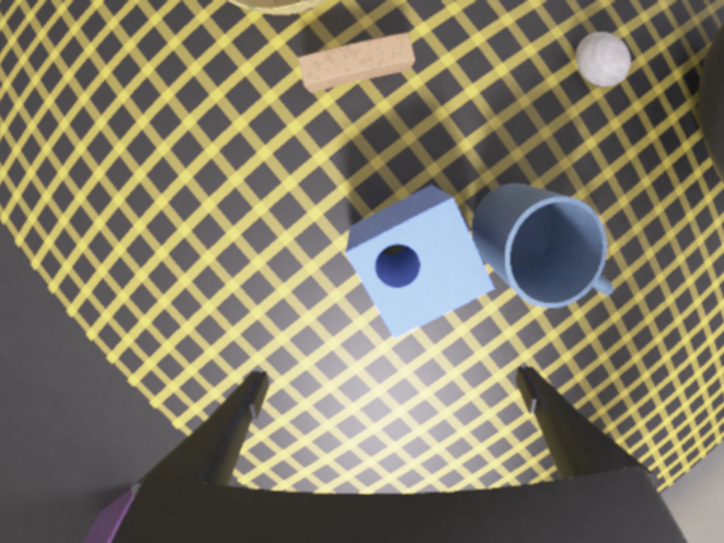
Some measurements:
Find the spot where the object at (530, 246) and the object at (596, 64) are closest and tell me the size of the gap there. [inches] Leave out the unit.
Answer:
3.7
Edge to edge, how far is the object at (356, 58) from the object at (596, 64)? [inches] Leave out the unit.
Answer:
5.0
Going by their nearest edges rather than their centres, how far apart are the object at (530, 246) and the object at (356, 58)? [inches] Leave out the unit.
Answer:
4.3
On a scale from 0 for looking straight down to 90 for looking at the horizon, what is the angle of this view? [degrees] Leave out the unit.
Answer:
17
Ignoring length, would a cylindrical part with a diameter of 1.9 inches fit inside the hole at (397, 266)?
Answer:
no
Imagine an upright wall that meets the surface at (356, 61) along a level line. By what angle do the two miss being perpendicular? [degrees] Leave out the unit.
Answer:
0
